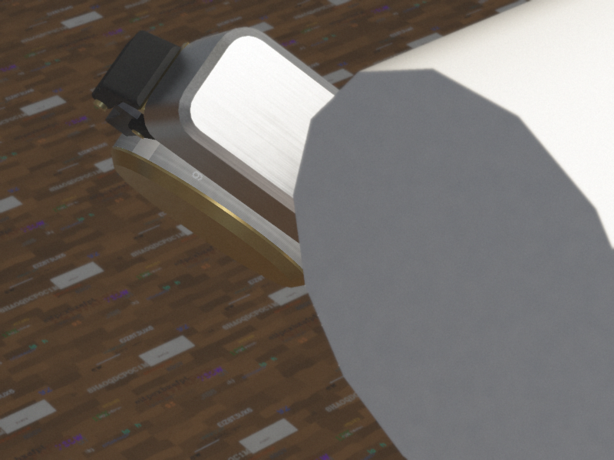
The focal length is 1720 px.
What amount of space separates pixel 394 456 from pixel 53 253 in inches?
22.30

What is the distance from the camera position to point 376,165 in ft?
0.992

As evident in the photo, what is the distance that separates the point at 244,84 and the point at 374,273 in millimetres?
146

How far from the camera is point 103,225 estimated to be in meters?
2.255

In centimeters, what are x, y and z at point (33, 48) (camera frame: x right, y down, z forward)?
(-42.3, -28.0, 265.3)

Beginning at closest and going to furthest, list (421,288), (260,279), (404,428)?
1. (421,288)
2. (404,428)
3. (260,279)

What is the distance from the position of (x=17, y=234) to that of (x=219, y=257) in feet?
0.881

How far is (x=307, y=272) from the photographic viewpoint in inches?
13.06

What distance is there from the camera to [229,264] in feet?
7.174

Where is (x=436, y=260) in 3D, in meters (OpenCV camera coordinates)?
(0.023, 0.005, 0.299)

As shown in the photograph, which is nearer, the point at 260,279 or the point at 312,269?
the point at 312,269

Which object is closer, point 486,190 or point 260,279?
point 486,190

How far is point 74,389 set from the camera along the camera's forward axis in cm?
197.4

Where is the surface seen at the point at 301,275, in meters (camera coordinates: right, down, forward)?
(-0.002, 0.016, 0.596)

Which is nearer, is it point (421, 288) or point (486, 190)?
point (486, 190)

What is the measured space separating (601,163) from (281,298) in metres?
1.863

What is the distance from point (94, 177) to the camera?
2.350 m

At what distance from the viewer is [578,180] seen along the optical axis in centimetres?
26.5

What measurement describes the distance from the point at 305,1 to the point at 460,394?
2528mm

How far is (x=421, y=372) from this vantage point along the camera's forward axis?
12.38 inches

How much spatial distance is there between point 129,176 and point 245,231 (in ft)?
0.193

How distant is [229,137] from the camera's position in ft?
1.474

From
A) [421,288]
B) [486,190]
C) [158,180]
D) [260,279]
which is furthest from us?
[260,279]
